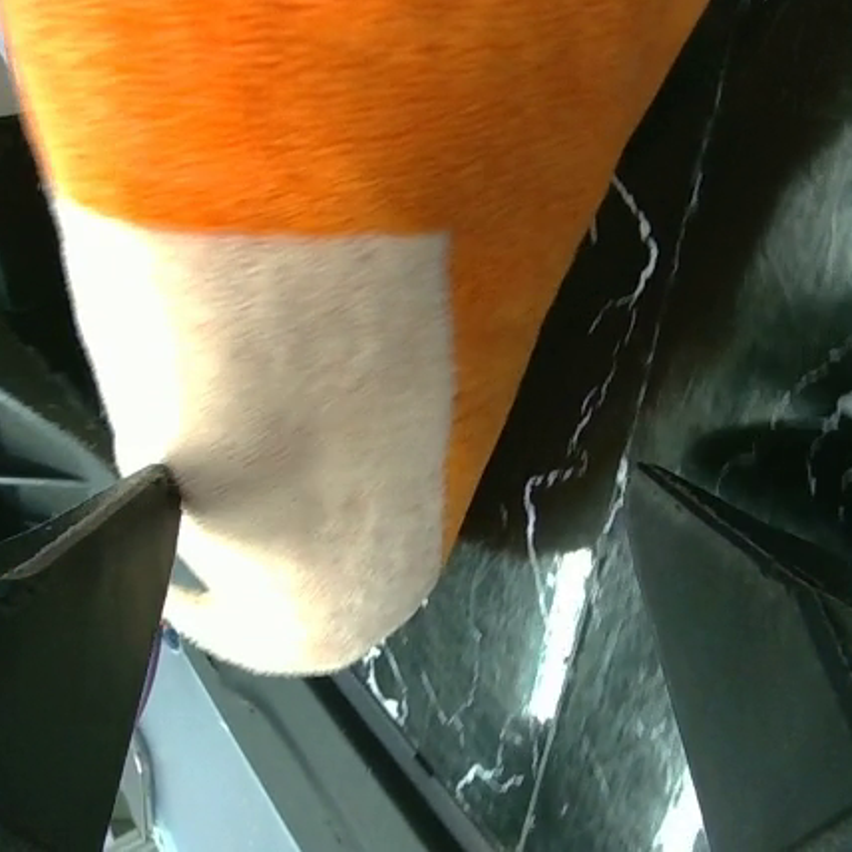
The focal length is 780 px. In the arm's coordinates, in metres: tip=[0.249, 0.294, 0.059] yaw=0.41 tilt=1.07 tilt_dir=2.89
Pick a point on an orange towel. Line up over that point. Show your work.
Orange towel: at (333, 124)
Going straight down, the gripper lands at: (408, 482)
Gap right in the picture ≈ 0.025 m (as if seen from straight overhead; perspective puts the point's pixel left of the landing spot)
Gap up in the picture ≈ 0.064 m
Picture right, in the arm's axes = (cos(yaw), sin(yaw)) = (cos(0.41), sin(0.41)) = (0.917, 0.399)
Picture up, in the arm's axes = (-sin(yaw), cos(yaw)) = (-0.399, 0.917)
Move = gap right · picture right + gap up · picture up = 0.025 · (0.917, 0.399) + 0.064 · (-0.399, 0.917) = (-0.003, 0.069) m
Target = tip + move = (0.249, 0.294) + (-0.003, 0.069) = (0.246, 0.363) m
Distance to move = √((-0.003)² + 0.069²) = 0.069 m
Lined up already (within 0.02 m)? 0.069 ≥ 0.02, so no
